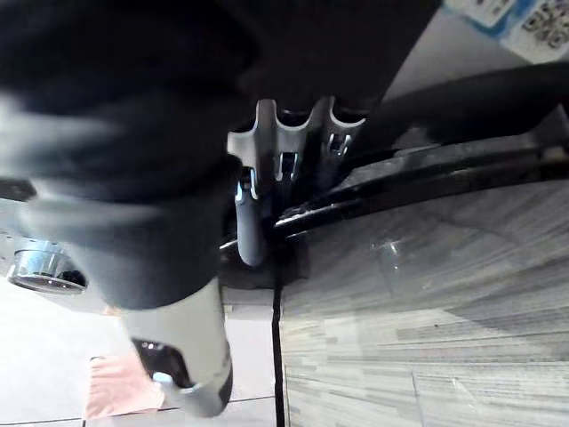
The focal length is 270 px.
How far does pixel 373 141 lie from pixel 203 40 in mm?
86

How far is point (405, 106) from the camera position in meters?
0.10

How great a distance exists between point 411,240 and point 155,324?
0.23 meters

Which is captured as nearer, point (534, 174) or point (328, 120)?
point (328, 120)

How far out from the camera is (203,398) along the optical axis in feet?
0.35

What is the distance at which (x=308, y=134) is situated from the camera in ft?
0.31

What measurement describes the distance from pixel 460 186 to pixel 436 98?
0.152 feet

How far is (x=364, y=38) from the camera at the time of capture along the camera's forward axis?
5.1cm

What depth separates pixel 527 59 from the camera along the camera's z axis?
0.08 metres

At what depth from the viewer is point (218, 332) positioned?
9.7 centimetres

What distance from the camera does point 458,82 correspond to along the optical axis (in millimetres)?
87

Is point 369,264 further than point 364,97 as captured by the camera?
Yes

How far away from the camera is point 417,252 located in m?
0.20

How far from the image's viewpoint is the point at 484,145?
0.369ft

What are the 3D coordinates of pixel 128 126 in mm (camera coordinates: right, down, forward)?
(-27, -18, 48)

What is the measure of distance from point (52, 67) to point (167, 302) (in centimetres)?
6.2

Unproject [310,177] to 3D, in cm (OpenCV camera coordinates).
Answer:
(1.5, -2.1, 11.7)

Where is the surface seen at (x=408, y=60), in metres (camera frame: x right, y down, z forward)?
(0.039, -0.050, 0.079)

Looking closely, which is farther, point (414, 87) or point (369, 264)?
point (369, 264)

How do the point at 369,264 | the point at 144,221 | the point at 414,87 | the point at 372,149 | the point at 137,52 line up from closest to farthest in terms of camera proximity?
the point at 137,52 < the point at 144,221 < the point at 414,87 < the point at 372,149 < the point at 369,264

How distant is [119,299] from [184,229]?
0.03 metres

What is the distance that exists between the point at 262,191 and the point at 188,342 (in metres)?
0.07

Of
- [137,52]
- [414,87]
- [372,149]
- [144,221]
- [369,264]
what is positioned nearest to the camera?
[137,52]
